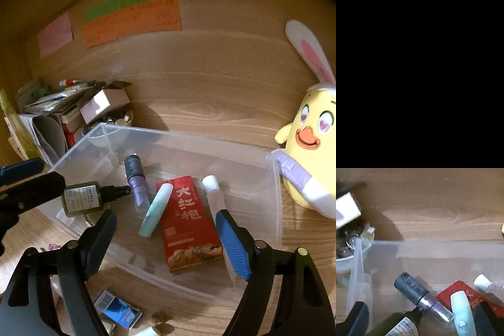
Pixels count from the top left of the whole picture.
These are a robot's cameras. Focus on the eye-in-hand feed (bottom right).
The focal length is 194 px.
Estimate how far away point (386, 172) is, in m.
0.280
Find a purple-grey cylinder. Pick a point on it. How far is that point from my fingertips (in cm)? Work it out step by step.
Where the fingertips would meet: at (421, 306), depth ≈ 13.1 cm
Purple-grey cylinder: at (422, 297), depth ≈ 23.8 cm
Forward = object depth - fingertip depth = 23.8 - 13.1 = 10.7 cm
Right of the fingertips ≈ 0.2 cm
Down from the fingertips ≈ 1.8 cm
Total distance = sqrt(forward^2 + right^2 + down^2) = sqrt(10.7^2 + 0.2^2 + 1.8^2) = 10.9 cm
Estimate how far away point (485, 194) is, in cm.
34.7
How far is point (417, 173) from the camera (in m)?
0.294
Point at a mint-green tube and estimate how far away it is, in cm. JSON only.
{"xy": [463, 318], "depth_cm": 22.7}
